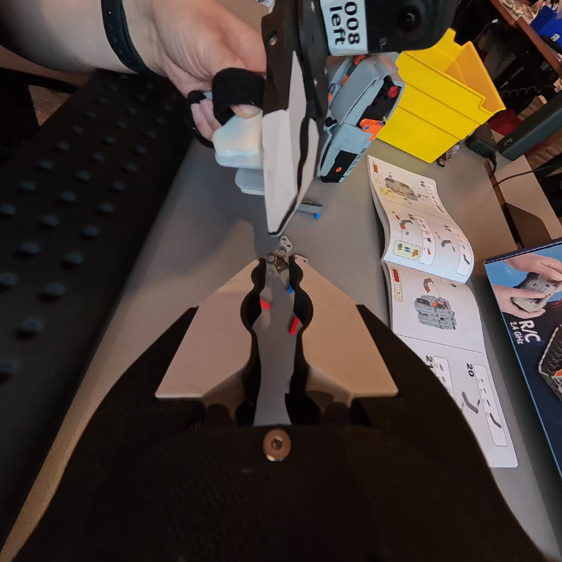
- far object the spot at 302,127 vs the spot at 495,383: spot at 495,383
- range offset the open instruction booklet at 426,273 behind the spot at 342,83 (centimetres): 5.8
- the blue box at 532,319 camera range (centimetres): 24.3
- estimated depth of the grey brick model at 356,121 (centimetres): 22.3
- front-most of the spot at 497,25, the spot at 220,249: spot at 220,249
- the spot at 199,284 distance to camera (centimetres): 18.9
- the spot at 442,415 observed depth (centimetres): 5.9
